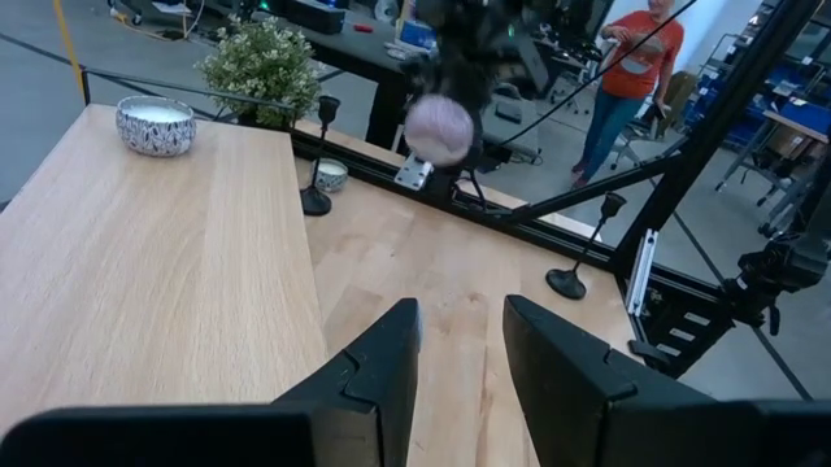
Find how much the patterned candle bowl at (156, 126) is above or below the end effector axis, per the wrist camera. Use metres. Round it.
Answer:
up 0.02 m
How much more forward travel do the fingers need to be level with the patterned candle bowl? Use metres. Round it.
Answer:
~0.27 m
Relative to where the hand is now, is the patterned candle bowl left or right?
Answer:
left
